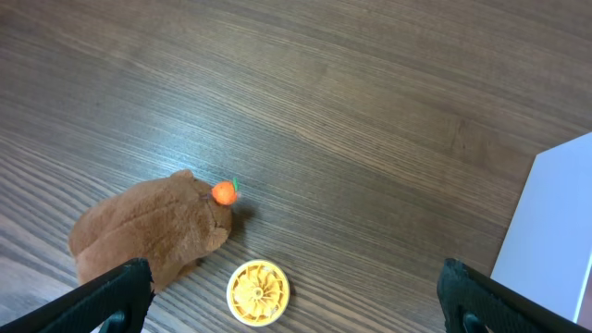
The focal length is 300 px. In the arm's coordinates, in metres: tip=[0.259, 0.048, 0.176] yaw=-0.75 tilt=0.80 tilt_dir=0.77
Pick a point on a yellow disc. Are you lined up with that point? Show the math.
Yellow disc: pixel (257, 291)
Spot straight below the gripper: (282, 273)
Error right in the image ≈ -0.020 m
Error up in the image ≈ -0.015 m
Image right, in the arm's axes = (cos(yaw), sin(yaw)) = (cos(-0.75), sin(-0.75)) = (0.732, -0.682)
Image up, in the arm's axes = (-sin(yaw), cos(yaw)) = (0.682, 0.732)
Move = error right · image right + error up · image up = -0.020 · (0.732, -0.682) + (-0.015) · (0.682, 0.732) = (-0.025, 0.003) m
Goal = tip + move = (0.259, 0.048) + (-0.025, 0.003) = (0.234, 0.051) m
Length of the move = √((-0.025)² + 0.003²) = 0.025 m
Lined up (within 0.02 m)? 0.025 ≥ 0.02, so no
